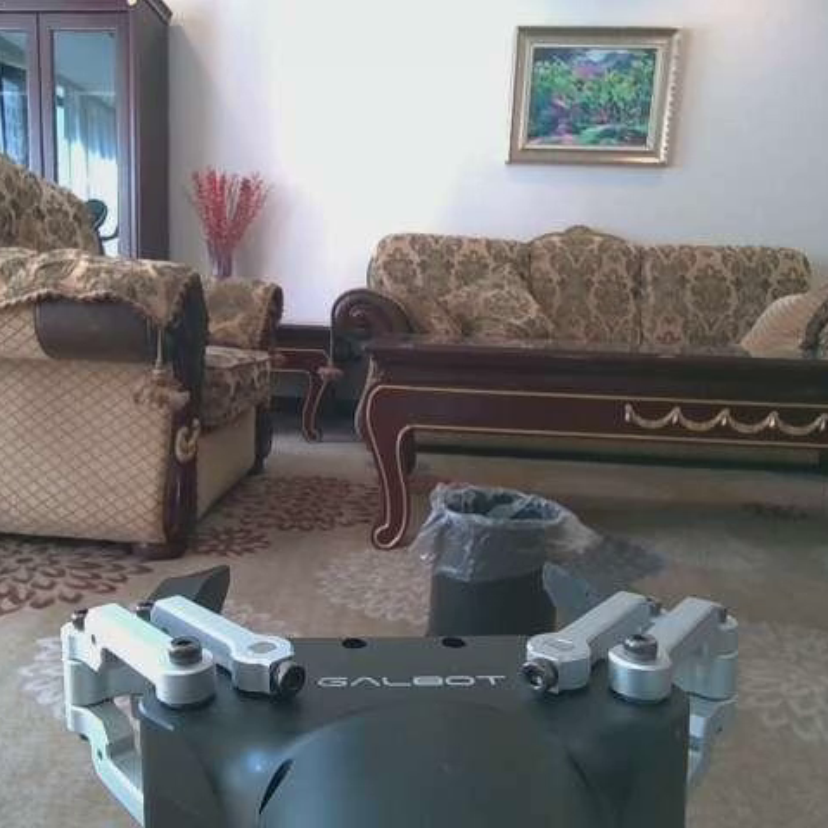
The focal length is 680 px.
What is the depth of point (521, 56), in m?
3.30
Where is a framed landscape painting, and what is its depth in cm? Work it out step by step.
Position in the image: (593, 92)
Edge pixels: (514, 93), (678, 97)
Size in the image = √((678 - 514)² + (97 - 93)²) = 164 px
Actual size ≈ 78.4 cm
Distance from the camera = focal length × actual size / size in the image = 680 × 78.4 / 164 = 325.1 cm
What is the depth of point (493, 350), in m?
1.46
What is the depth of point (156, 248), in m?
3.37
